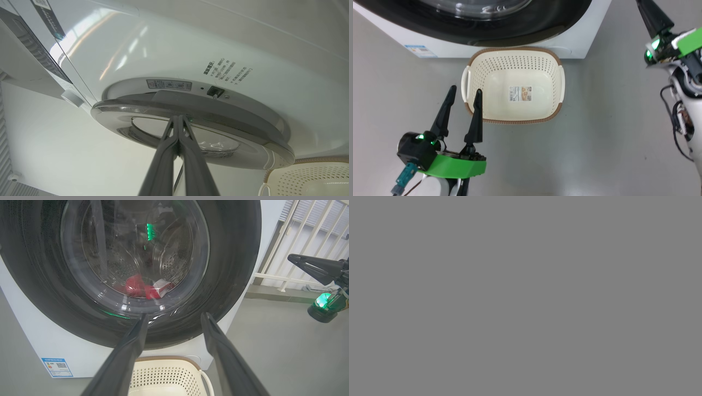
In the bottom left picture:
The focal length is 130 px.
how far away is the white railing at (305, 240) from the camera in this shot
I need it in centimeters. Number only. 132.1
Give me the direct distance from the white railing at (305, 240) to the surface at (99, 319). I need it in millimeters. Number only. 1992
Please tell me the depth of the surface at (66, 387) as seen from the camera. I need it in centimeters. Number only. 46.0
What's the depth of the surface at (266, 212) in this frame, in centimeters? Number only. 27.6
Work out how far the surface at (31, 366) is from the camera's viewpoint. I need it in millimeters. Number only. 495
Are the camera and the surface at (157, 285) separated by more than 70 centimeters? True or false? False
